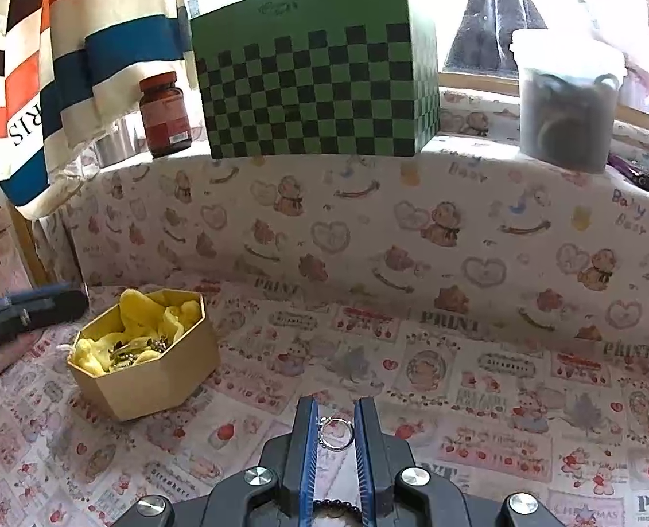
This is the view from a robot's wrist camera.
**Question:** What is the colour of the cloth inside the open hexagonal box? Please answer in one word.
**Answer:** Yellow

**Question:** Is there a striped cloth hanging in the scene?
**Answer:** Yes, a striped cloth hangs at the upper left.

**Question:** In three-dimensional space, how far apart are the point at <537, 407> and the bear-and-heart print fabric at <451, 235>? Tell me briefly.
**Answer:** About 141 mm, straight-line.

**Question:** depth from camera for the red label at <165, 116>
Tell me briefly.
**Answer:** Roughly 354 mm from the viewpoint.

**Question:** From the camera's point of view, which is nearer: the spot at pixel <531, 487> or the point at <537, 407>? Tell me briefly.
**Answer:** The spot at pixel <531, 487>.

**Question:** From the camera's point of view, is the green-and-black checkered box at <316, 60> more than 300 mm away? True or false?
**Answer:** false

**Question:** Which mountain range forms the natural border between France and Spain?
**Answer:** The Pyrenees

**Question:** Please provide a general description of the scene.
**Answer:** A black gripper with blue inner pads is positioned around a small metallic ring above a surface covered in cartoon-printed fabric. An open hexagonal box containing cloth and metallic items sits on the left. On the ledge behind are a jar, a checkered box and a translucent container, with a striped cloth hanging at the upper left.

